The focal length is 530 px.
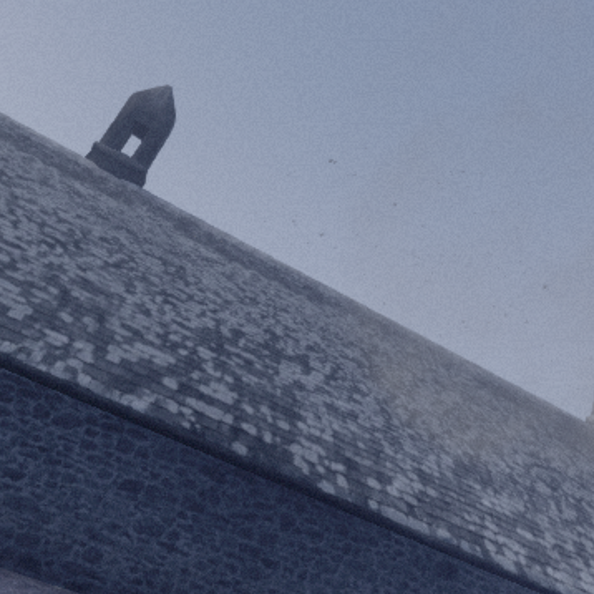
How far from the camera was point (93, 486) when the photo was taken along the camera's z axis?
10.1 m

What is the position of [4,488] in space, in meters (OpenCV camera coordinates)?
(-4.87, 3.12, 9.68)

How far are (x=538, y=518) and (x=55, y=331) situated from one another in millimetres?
13095

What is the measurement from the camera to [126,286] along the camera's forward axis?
13.3 metres

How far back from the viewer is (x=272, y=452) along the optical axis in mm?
11490

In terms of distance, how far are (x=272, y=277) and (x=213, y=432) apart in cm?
790

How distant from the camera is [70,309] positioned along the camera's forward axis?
1157 cm

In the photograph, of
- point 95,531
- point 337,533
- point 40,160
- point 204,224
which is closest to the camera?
point 95,531

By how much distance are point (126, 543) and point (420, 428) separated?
322 inches

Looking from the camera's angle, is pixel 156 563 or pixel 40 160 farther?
pixel 40 160

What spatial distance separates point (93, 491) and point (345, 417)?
6.06m

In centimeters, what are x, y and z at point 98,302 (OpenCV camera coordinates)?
(-440, 5, 1225)

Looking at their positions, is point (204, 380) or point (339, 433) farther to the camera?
point (339, 433)

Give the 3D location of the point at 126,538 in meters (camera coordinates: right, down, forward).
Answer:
(-2.97, 4.17, 10.23)

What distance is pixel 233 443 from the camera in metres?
11.1

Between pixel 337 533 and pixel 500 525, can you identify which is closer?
pixel 337 533

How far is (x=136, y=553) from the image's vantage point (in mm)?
10260

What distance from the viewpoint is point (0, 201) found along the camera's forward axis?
43.3 ft

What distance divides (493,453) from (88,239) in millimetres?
13068

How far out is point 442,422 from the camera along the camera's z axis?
53.0 ft

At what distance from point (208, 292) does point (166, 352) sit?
131 inches

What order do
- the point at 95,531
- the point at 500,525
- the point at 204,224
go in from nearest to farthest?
the point at 95,531 < the point at 500,525 < the point at 204,224

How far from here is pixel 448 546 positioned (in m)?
12.2
